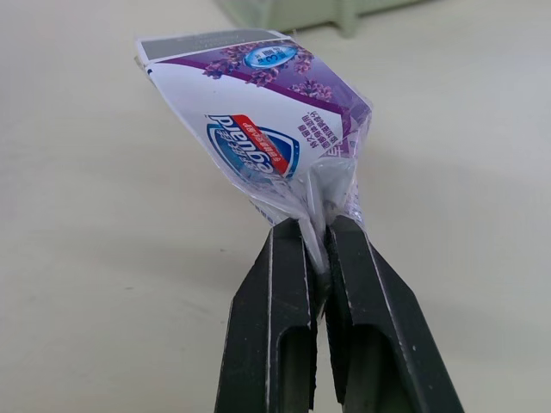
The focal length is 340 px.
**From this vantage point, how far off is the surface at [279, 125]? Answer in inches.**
4.7 inches.

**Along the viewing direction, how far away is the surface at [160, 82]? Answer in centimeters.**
12.4 centimeters.

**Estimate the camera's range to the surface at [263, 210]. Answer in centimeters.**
10.1 centimeters.

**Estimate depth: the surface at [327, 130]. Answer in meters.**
0.120 meters.

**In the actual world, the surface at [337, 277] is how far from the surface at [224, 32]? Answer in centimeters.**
13.0 centimeters.

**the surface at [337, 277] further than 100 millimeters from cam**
No.

